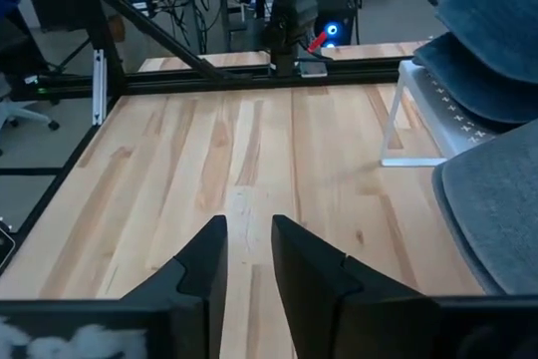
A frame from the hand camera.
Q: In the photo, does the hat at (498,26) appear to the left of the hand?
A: No.
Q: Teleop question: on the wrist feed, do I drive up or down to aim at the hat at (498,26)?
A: Up.
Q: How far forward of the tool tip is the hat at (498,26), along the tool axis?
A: 172 mm.
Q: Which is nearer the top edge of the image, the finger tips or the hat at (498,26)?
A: The hat at (498,26).
